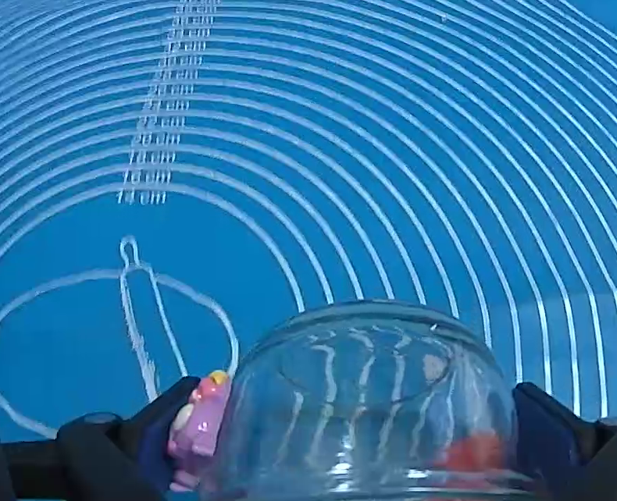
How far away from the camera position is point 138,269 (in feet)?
0.685

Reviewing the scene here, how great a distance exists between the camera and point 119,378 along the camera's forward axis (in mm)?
188

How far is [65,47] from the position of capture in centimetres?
28.2

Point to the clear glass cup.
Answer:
[369, 429]

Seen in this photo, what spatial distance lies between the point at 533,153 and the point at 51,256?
0.197 meters

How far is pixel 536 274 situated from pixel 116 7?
259 millimetres

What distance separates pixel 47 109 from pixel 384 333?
214 millimetres

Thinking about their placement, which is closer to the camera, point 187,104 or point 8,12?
point 187,104

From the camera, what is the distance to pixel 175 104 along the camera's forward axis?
0.822 ft

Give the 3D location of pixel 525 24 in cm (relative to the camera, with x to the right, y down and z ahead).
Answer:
(10.9, -11.6, 26.7)

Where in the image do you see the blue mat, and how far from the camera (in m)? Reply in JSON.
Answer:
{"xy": [439, 117], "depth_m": 0.236}

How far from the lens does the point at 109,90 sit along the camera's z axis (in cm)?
26.0

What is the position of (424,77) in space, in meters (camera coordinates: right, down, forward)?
(0.051, -0.077, 0.249)

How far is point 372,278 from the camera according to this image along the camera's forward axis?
20.0cm

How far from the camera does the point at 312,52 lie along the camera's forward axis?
261 mm

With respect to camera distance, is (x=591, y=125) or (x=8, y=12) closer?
(x=591, y=125)

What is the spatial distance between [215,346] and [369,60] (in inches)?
5.81

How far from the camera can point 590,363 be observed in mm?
177

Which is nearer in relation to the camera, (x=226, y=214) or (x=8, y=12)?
(x=226, y=214)
